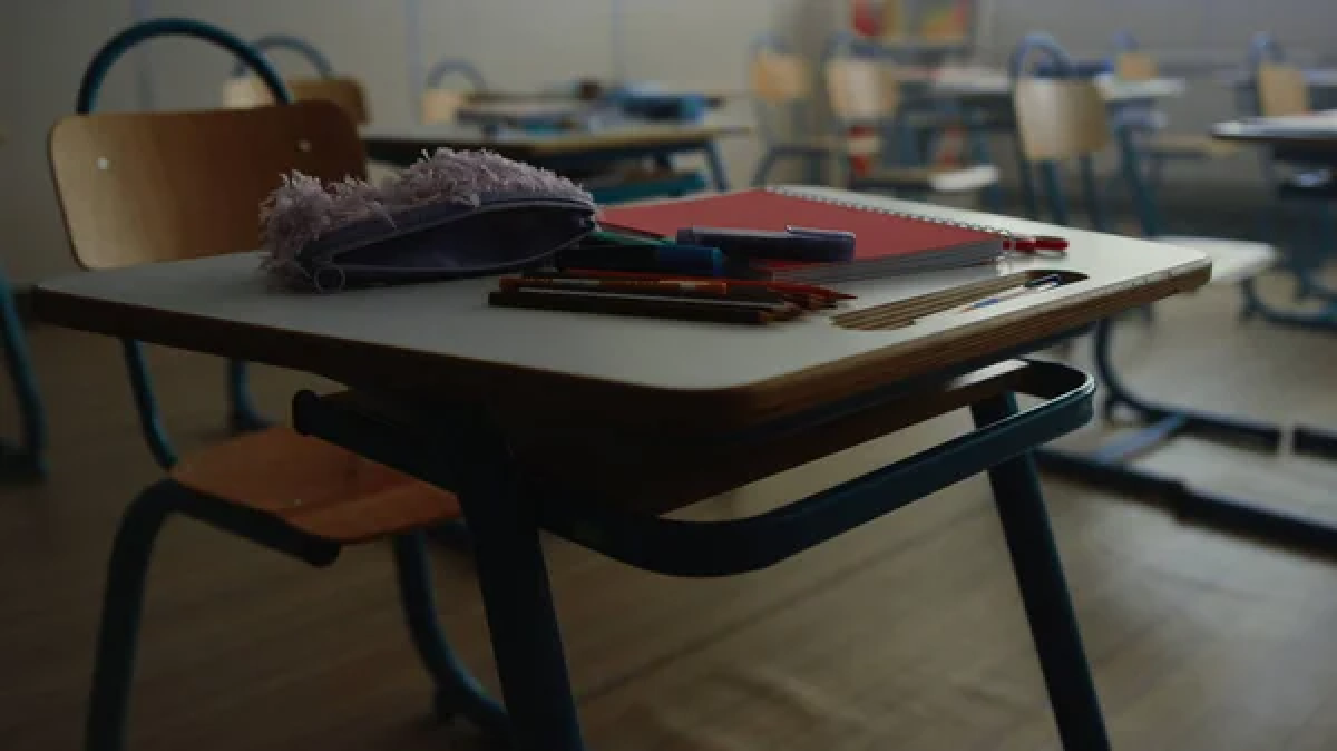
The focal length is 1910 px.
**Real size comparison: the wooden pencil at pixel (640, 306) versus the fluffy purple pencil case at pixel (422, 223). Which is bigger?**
The fluffy purple pencil case.

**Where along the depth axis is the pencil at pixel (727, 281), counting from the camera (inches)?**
39.3 inches.

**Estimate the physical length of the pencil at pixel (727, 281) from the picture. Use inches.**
6.7 inches.

